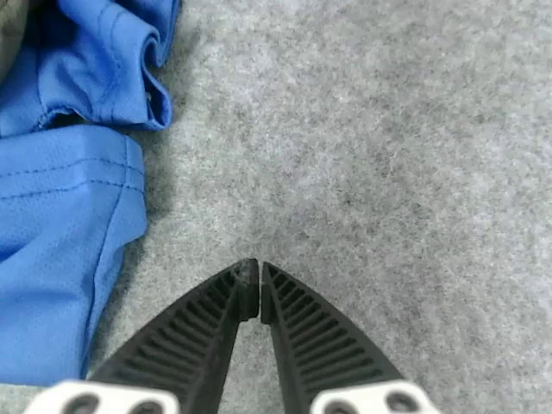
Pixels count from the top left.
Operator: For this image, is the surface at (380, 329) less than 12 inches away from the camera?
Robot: Yes
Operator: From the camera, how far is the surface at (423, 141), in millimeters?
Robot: That's 140 millimeters.
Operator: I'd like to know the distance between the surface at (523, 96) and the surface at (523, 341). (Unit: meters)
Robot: That's roughly 0.087 meters.
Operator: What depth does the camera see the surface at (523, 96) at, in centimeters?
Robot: Close to 14.1 centimeters.
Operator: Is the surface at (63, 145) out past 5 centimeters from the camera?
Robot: Yes
